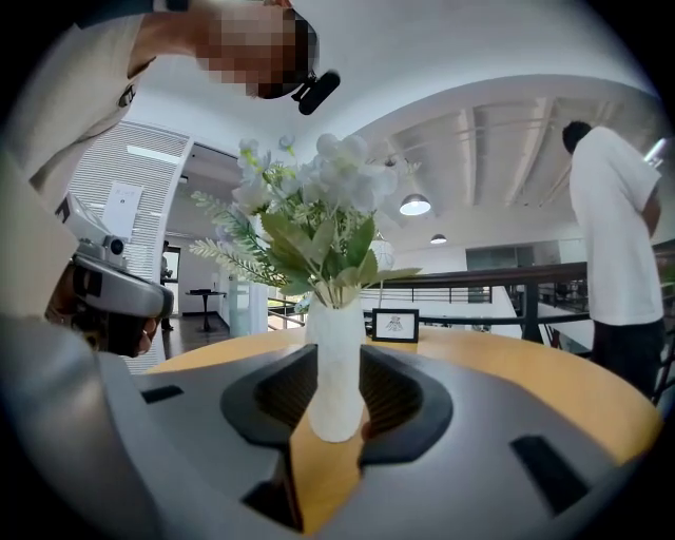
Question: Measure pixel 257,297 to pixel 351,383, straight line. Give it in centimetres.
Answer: roughly 154 centimeters

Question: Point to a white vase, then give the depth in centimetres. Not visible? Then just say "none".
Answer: 335,369, 15 centimeters

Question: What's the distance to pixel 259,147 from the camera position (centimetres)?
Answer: The camera is 144 centimeters from pixel 259,147.

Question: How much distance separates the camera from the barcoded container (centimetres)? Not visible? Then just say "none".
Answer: none

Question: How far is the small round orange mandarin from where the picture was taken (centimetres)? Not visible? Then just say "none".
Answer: none

